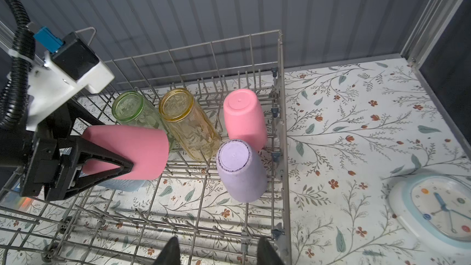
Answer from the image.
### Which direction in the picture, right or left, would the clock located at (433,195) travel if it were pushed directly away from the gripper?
Right

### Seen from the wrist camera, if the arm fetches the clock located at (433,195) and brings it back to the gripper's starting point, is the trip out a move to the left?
No

